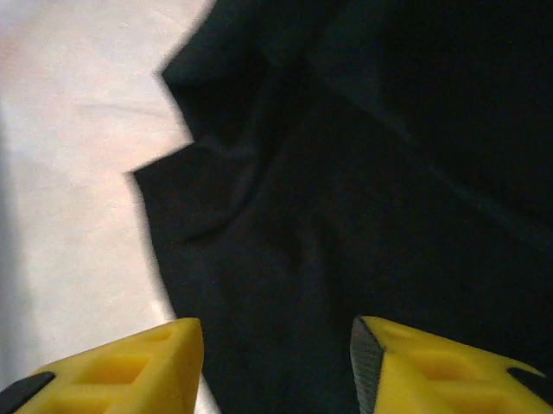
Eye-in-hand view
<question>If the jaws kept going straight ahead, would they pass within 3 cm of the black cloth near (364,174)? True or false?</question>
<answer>False</answer>
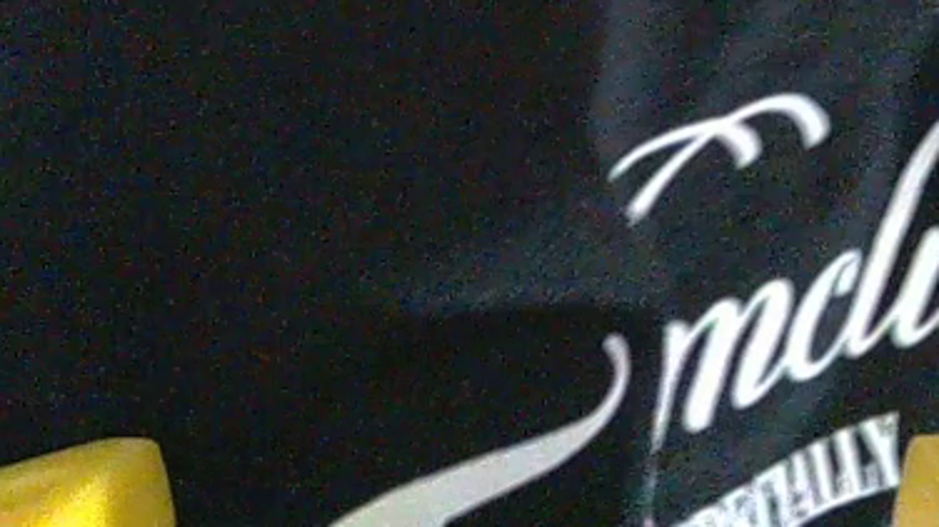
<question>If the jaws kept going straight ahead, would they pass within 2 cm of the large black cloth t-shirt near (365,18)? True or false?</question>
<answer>False</answer>
